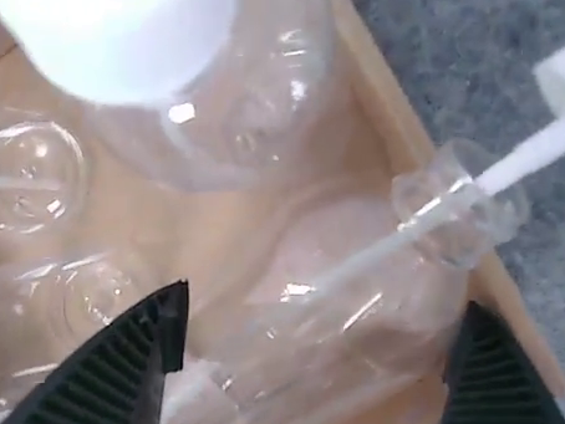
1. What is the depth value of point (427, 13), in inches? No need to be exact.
approximately 7 inches
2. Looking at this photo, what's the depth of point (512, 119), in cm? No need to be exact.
approximately 17 centimetres
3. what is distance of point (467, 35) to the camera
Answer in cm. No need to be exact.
approximately 17 centimetres
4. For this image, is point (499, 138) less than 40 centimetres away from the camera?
yep
